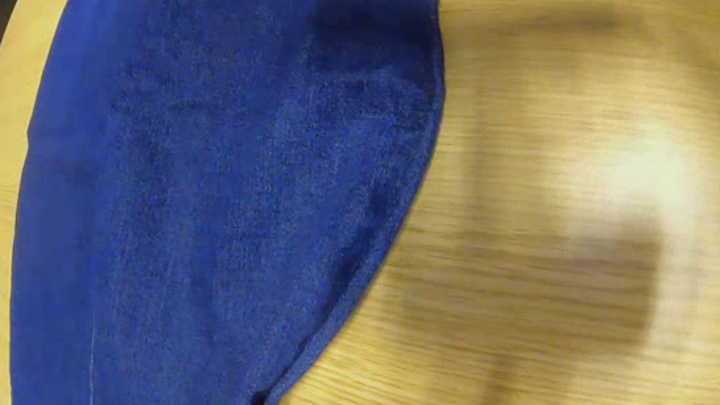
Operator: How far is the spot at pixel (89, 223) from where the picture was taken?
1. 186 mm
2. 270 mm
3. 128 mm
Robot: 1
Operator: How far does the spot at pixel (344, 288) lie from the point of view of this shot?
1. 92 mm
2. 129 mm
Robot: 2
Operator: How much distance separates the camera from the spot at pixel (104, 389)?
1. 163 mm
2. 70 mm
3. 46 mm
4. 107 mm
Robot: 1
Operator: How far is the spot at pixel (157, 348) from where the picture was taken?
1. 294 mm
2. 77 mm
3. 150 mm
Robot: 3
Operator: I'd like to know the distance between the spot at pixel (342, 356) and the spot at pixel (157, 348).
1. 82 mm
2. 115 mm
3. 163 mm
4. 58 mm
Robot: 1
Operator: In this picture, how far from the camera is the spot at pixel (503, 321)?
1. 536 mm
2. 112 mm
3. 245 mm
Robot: 2
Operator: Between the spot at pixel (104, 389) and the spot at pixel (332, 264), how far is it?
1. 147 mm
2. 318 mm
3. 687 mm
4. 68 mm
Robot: 1
